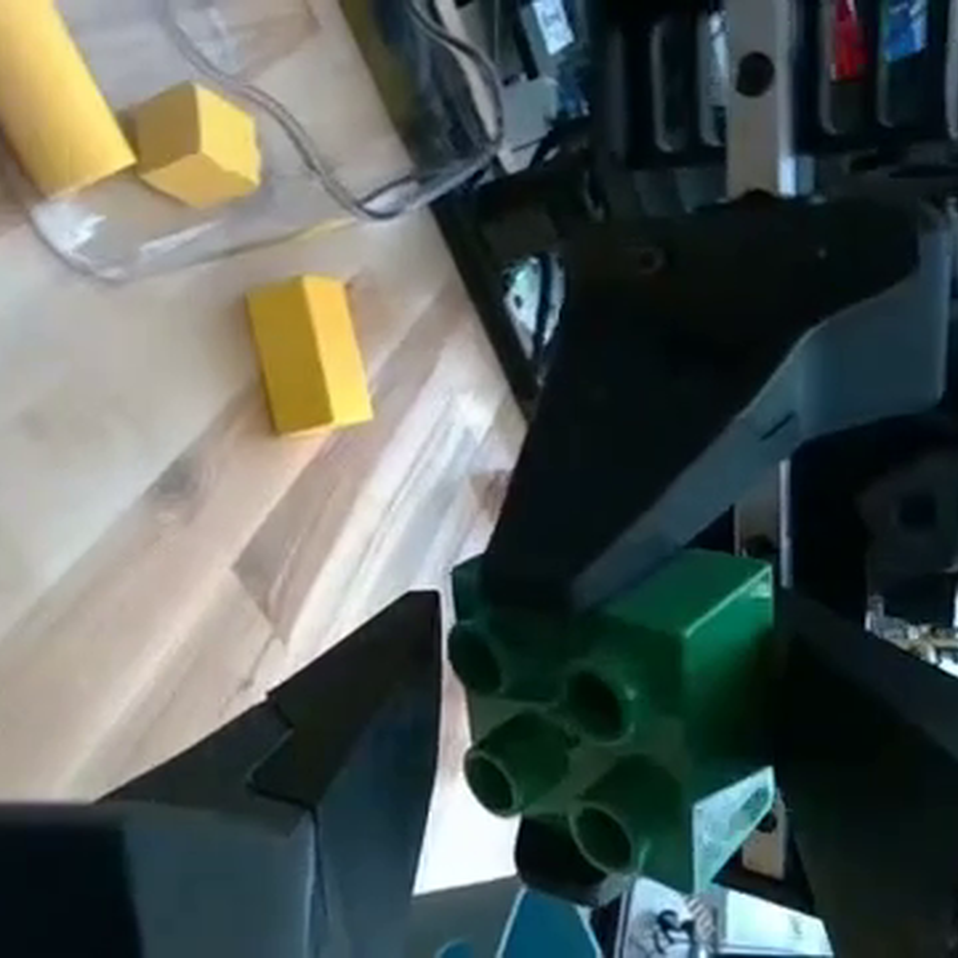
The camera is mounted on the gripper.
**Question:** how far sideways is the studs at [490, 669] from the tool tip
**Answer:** Something like 1.2 centimeters to the left.

